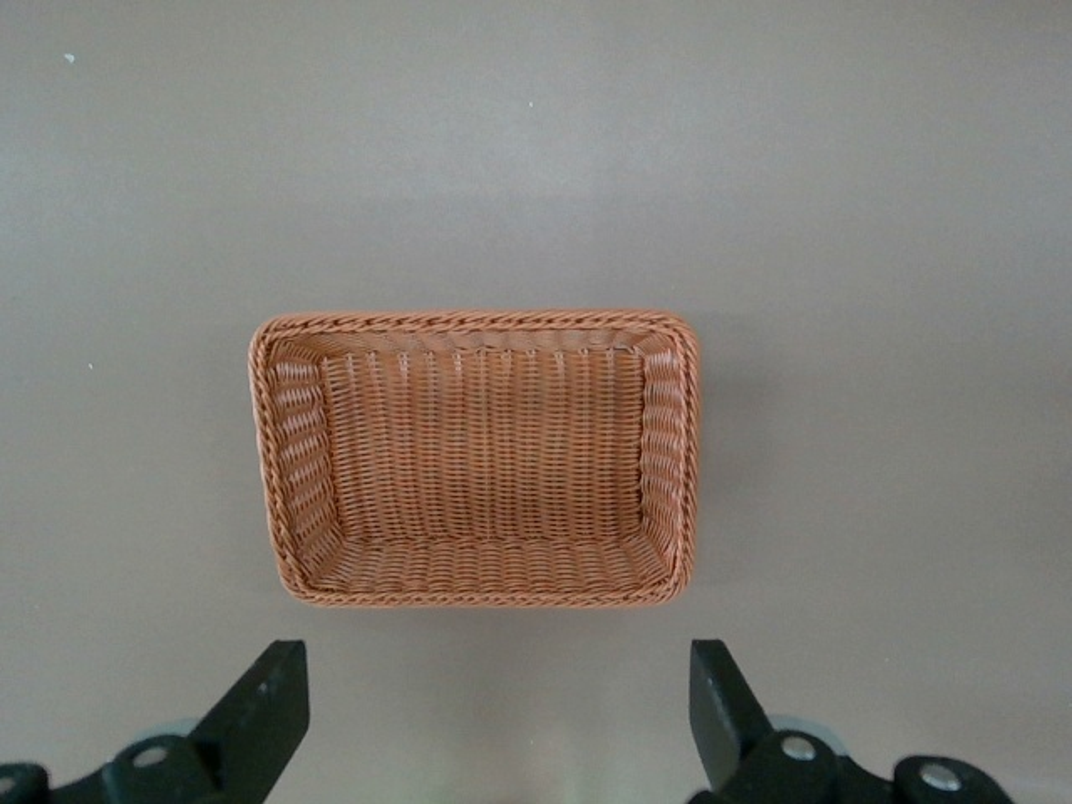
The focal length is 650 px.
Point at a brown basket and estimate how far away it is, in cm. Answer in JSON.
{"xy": [459, 459], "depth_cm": 56.3}
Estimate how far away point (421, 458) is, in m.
0.564
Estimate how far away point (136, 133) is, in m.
0.508
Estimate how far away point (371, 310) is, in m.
0.539
